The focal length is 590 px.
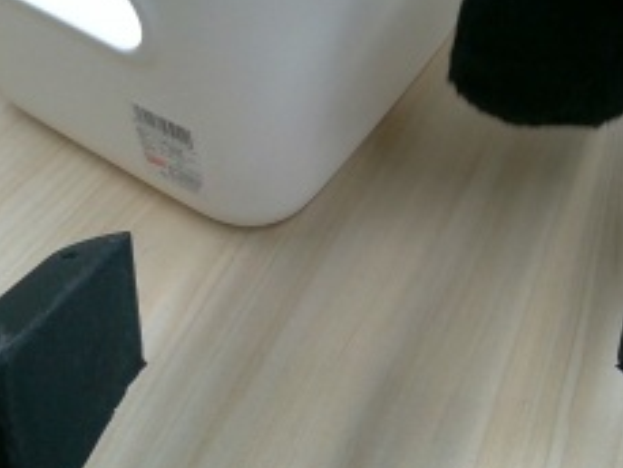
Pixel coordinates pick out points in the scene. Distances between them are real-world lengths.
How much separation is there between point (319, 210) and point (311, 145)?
0.045m

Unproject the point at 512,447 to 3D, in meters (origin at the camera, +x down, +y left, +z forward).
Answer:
(0.075, -0.071, 0.206)

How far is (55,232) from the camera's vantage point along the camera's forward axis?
24.4 cm

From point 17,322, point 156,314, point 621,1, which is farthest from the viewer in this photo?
point 156,314

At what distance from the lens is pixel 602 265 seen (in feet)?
0.823

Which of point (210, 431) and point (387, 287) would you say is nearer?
point (210, 431)

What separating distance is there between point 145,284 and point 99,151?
0.062 metres

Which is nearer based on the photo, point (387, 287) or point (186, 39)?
point (186, 39)

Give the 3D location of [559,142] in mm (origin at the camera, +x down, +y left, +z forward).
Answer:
(-46, -124, 291)

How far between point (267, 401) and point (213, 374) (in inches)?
0.87

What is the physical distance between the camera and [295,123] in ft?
0.660

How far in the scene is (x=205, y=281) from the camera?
0.236 m

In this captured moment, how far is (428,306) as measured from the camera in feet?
0.772

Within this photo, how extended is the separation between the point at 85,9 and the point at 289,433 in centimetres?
15.6

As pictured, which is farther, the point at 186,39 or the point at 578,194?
the point at 578,194

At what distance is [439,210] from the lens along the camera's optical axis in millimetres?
263

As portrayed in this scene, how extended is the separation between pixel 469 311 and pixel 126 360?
6.57 inches

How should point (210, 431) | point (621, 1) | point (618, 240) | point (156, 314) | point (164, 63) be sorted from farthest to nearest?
point (618, 240) > point (156, 314) > point (210, 431) > point (164, 63) > point (621, 1)

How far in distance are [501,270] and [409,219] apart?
1.77 inches

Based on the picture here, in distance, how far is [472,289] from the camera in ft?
0.790

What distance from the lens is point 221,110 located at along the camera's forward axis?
18.6 centimetres

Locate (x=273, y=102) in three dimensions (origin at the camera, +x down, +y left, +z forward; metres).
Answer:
(-0.042, 0.012, 0.187)

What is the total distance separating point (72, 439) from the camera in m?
0.080
